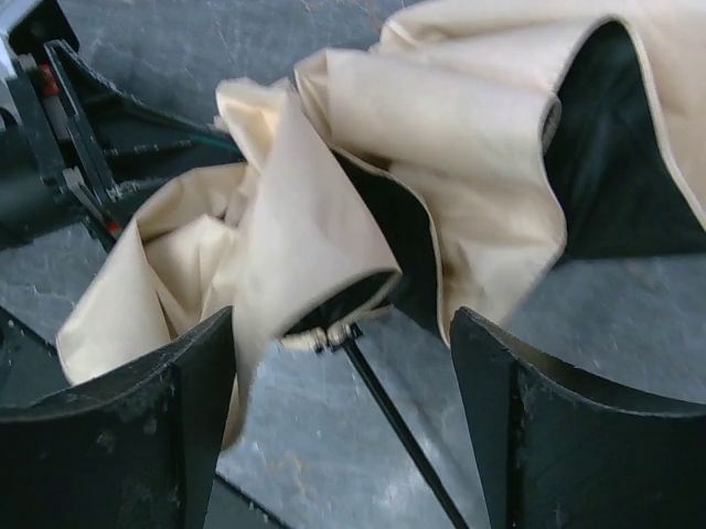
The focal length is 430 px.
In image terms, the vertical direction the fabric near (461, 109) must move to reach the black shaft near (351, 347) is down.
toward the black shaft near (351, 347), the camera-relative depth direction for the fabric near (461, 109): farther
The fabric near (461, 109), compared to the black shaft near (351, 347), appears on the right side in the image.
